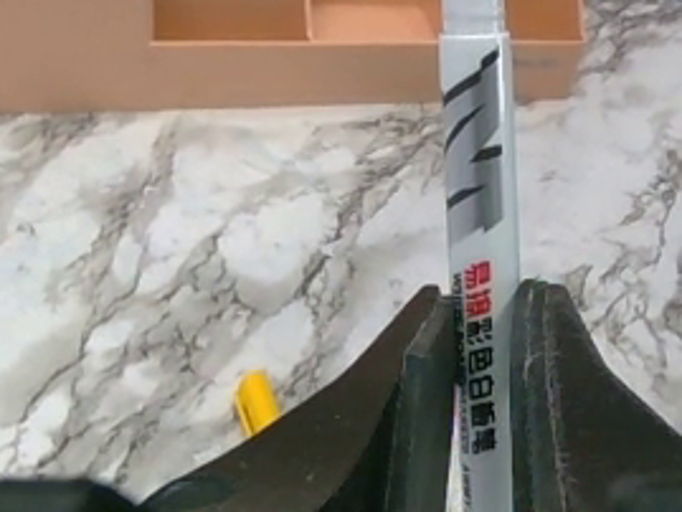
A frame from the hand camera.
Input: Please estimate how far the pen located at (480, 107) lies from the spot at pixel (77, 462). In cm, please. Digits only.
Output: 30
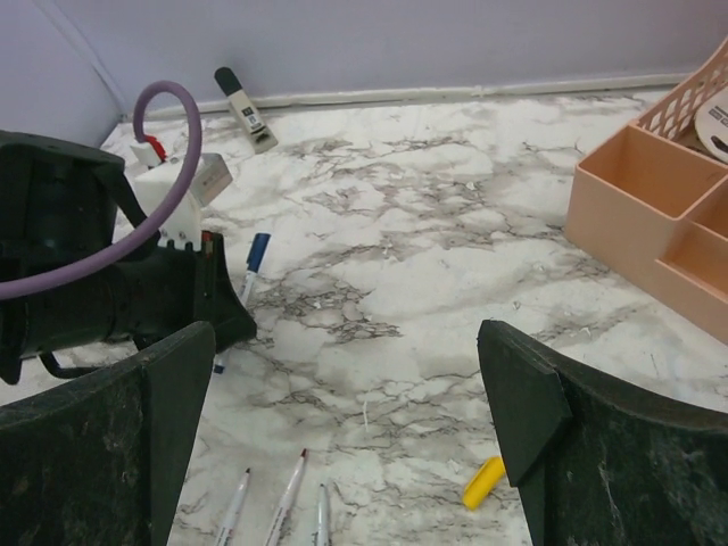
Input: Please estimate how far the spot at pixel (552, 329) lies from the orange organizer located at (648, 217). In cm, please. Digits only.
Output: 11
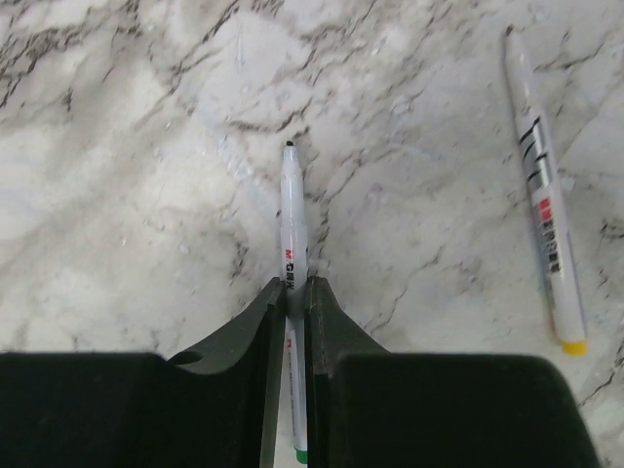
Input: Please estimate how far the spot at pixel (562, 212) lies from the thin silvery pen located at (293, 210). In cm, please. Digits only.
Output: 10
